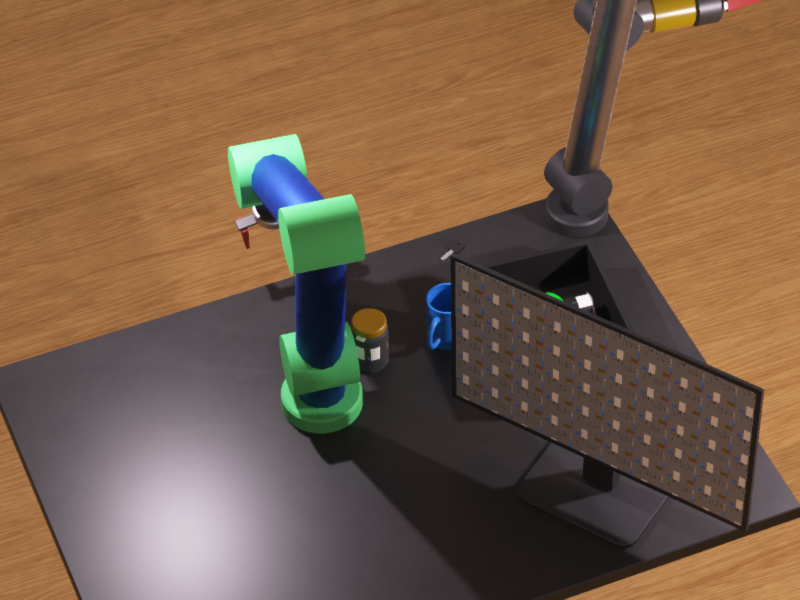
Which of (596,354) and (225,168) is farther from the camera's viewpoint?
(225,168)

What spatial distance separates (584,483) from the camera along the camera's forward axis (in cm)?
455.4

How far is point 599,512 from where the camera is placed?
4.512 meters

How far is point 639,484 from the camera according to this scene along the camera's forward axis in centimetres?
455.0

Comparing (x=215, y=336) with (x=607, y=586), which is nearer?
(x=215, y=336)

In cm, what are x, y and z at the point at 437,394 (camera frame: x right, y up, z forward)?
(6.3, -16.0, 470.4)

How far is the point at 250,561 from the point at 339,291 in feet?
1.527

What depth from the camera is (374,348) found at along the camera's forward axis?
469.0 cm

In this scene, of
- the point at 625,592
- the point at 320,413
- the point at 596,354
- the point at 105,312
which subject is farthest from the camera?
the point at 105,312

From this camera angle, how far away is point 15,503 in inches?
223.78

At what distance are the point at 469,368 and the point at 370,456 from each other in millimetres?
238

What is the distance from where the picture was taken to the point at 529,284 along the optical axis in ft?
15.957

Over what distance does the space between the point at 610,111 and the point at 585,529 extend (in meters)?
0.759

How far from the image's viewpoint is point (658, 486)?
4446mm

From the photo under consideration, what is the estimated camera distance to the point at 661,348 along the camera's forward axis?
4.215 metres

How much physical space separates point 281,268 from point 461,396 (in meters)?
1.593

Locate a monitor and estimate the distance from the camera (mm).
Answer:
(602, 409), 4396 mm

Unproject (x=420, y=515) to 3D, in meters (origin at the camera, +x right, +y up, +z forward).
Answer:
(0.033, -0.350, 4.528)
